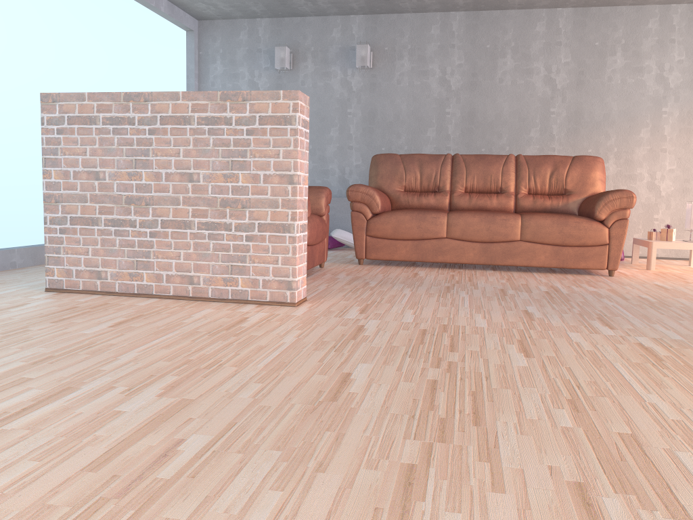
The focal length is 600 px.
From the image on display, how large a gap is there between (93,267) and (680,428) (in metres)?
2.79

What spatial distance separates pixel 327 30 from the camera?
6.46 metres

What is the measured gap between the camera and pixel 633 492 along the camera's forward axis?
3.81ft

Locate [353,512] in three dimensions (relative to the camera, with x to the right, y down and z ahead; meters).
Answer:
(0.01, 0.45, 1.06)

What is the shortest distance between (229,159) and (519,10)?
4356 mm

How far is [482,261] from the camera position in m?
4.67

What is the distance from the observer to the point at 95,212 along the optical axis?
3.16 metres

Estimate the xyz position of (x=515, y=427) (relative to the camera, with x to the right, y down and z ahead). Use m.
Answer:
(0.42, 0.41, 1.48)

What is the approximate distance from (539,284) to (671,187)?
2.90 meters

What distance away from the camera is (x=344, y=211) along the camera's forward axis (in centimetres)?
644

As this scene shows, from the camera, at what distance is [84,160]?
315 cm

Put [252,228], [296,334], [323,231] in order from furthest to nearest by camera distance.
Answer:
[323,231]
[252,228]
[296,334]

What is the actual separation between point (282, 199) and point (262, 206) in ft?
0.36

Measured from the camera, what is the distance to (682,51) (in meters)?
5.82

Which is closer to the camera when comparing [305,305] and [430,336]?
[430,336]

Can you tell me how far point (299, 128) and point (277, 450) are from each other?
75.8 inches

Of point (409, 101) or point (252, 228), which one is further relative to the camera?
point (409, 101)

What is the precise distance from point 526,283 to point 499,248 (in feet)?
2.11

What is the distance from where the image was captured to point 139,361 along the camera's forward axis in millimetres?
1966

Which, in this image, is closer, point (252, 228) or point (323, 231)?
point (252, 228)

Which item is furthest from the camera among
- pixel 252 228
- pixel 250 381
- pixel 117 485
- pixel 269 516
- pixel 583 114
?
pixel 583 114

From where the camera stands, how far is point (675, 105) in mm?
5875

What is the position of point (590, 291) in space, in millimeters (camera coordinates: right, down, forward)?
(1524, 197, 3748)
